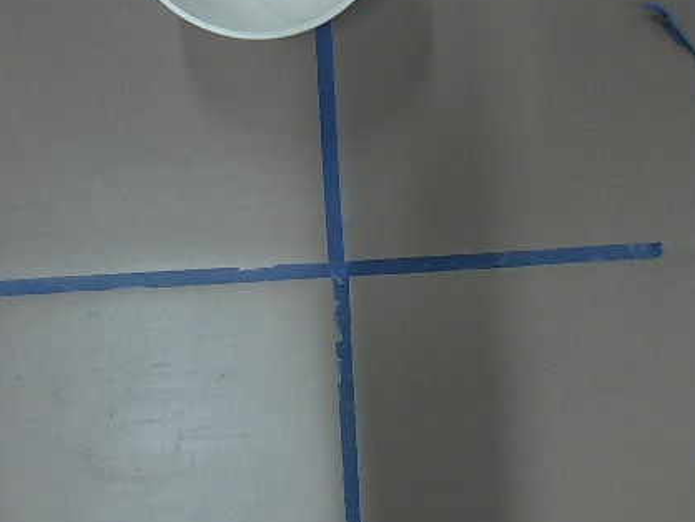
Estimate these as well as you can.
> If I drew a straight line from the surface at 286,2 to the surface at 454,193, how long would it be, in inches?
6.0 inches
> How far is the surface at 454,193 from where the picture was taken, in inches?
19.2 inches
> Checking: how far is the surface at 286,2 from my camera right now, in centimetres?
45.4 centimetres
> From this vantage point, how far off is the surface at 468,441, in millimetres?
503 millimetres
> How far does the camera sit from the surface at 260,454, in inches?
19.6 inches
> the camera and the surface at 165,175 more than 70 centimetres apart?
No
